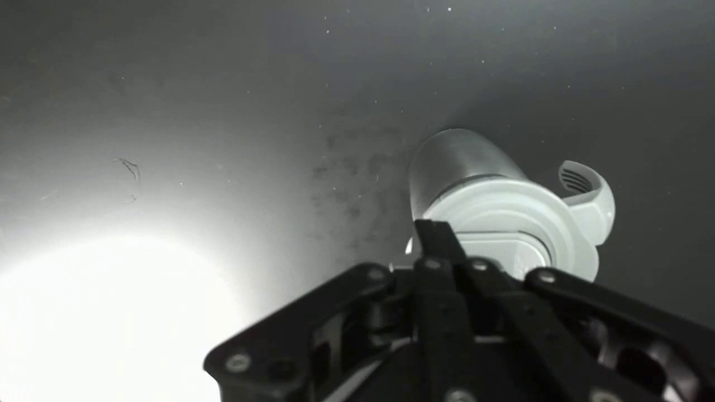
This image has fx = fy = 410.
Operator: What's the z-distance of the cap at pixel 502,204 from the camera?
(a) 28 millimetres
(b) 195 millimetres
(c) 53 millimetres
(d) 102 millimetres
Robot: (b) 195 millimetres
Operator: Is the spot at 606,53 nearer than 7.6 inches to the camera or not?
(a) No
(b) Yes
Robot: (a) No
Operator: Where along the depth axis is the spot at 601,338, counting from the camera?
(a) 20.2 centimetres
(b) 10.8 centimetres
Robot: (b) 10.8 centimetres
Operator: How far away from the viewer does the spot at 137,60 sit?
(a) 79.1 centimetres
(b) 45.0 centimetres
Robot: (b) 45.0 centimetres
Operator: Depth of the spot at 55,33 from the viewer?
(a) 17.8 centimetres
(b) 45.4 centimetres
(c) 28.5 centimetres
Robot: (b) 45.4 centimetres
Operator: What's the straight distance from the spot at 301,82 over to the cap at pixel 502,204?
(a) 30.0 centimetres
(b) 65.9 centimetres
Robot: (a) 30.0 centimetres
